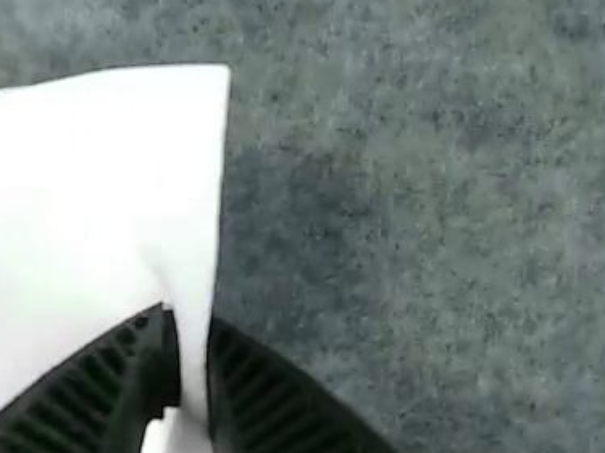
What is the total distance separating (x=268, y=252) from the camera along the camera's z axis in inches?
6.25

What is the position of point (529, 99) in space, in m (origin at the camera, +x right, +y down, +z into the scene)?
(0.050, -0.028, 0.170)

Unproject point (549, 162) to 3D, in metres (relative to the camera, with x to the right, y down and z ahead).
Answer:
(0.055, -0.014, 0.171)

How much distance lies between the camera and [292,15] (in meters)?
0.159

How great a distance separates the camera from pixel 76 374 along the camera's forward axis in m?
0.108

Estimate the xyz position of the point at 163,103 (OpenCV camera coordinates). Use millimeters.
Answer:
(-26, -23, 133)

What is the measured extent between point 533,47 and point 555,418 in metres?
0.083

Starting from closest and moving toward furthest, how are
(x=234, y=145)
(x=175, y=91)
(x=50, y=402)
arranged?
(x=50, y=402)
(x=175, y=91)
(x=234, y=145)

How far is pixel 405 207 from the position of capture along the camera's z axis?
165 mm

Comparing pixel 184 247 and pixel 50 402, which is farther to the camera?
pixel 184 247

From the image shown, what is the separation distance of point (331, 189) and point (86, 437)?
8.3 cm

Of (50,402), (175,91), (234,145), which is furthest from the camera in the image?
(234,145)

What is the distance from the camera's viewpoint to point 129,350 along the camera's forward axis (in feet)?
0.382

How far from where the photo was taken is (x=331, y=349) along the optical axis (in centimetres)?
16.2

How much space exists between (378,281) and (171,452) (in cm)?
5.9

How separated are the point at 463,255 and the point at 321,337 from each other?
0.120 ft

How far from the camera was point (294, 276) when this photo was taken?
0.160 meters

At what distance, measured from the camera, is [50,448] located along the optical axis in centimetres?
9.3

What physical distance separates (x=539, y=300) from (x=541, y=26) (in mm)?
61

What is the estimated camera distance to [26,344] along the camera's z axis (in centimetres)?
13.3

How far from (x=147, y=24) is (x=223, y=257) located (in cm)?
5.2

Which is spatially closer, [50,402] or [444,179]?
[50,402]
